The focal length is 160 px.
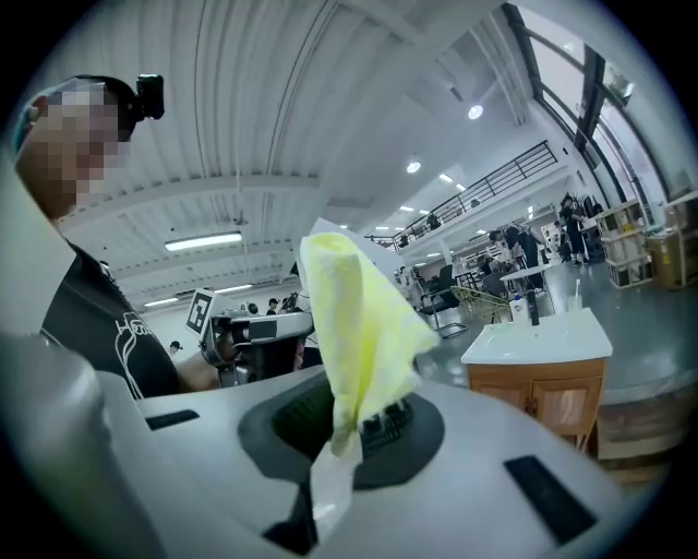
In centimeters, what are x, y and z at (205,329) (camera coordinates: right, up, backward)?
(-17.7, -5.8, -16.2)

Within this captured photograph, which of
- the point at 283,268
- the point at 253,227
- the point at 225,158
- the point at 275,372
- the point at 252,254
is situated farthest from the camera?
the point at 283,268

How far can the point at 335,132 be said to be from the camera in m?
1.37

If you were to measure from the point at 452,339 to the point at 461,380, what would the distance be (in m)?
1.01

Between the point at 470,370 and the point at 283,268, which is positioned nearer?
the point at 470,370

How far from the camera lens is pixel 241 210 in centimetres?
180.7

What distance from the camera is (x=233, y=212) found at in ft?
6.63

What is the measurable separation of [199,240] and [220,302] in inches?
99.32

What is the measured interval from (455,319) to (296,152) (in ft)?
11.50

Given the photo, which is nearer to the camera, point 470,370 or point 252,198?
point 470,370

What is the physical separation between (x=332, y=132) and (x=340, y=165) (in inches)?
15.43

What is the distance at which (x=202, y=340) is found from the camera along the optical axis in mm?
158

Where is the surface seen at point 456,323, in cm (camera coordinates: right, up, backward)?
(174.8, -67.5, -234.8)

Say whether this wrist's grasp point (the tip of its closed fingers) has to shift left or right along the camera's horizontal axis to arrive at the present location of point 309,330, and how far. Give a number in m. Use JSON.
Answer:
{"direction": "left", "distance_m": 0.037}

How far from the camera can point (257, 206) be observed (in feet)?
6.98

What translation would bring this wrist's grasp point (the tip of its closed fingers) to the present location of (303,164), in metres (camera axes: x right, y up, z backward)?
(-0.528, 1.466, -1.593)

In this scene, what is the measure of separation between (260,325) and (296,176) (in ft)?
7.37

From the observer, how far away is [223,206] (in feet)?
6.02

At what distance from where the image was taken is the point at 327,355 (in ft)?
0.25

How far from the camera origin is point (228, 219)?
211.9 cm

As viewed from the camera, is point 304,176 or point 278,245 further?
point 278,245

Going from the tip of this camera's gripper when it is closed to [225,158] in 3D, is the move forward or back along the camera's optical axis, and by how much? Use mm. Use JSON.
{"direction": "forward", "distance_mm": 1107}

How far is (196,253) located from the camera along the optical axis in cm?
248.7

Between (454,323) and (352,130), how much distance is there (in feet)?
9.63

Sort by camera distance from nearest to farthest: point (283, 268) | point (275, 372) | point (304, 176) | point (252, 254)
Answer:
1. point (275, 372)
2. point (304, 176)
3. point (252, 254)
4. point (283, 268)

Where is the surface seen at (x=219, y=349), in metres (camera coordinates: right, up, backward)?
(-0.156, -0.082, -0.162)

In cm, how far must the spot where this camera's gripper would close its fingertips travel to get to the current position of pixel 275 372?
12.6
